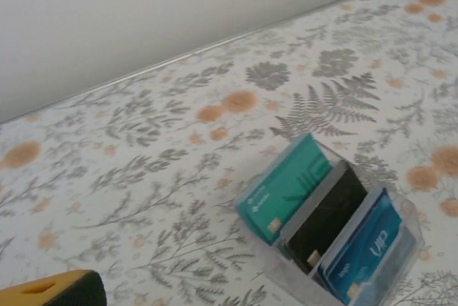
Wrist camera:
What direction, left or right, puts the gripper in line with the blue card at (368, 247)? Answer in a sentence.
From the hand's current position, the blue card at (368, 247) is to the right.
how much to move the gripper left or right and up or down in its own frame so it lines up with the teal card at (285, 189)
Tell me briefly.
Move the gripper 0.3 cm right and 8.5 cm down.
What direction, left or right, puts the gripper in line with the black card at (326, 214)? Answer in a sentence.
From the hand's current position, the black card at (326, 214) is to the right.
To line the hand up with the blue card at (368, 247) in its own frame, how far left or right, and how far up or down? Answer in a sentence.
It's 6.6 cm right and 12.0 cm down in the gripper's frame.
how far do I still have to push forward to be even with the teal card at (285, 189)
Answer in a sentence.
Counting only the direction the gripper points, the teal card at (285, 189) is ahead of the jaw tips by 18.4 cm.
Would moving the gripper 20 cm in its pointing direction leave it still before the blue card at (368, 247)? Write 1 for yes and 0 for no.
0
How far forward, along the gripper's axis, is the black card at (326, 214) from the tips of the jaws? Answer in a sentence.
In the gripper's forward direction, the gap from the tips to the black card at (326, 214) measures 17.0 cm.
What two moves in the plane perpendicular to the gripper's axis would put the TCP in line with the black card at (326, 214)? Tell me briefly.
The gripper should go 3.5 cm right and 9.9 cm down.
